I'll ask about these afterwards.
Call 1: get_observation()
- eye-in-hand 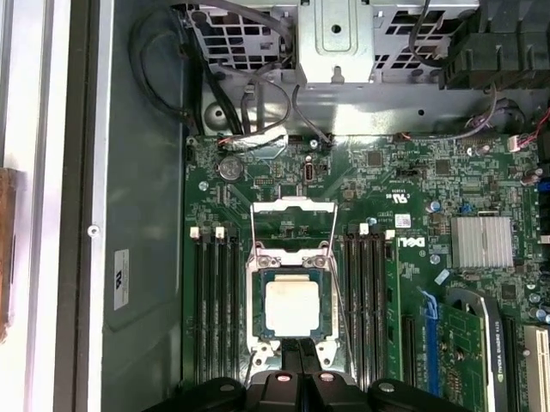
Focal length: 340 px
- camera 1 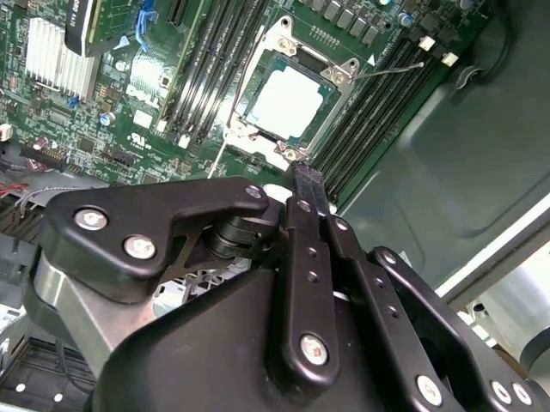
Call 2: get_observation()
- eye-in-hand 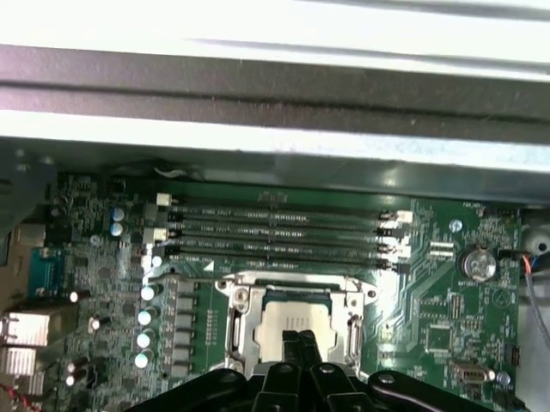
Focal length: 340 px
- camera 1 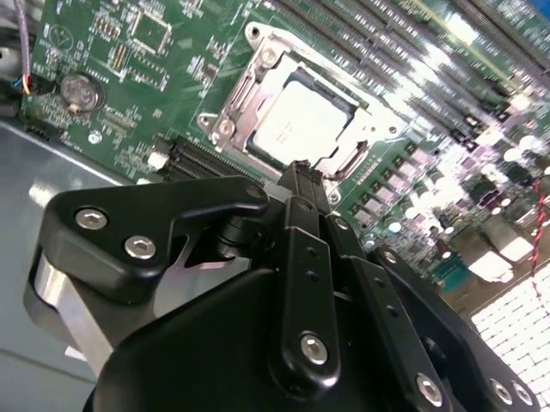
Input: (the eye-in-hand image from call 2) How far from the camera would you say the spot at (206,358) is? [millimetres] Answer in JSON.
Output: {"estimate_mm": 212}
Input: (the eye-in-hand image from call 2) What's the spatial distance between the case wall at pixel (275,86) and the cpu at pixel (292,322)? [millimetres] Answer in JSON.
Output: {"estimate_mm": 166}
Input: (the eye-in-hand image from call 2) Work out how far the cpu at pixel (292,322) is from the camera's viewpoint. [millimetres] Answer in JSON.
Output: {"estimate_mm": 205}
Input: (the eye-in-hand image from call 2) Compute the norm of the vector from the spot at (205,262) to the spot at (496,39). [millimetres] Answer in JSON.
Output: {"estimate_mm": 259}
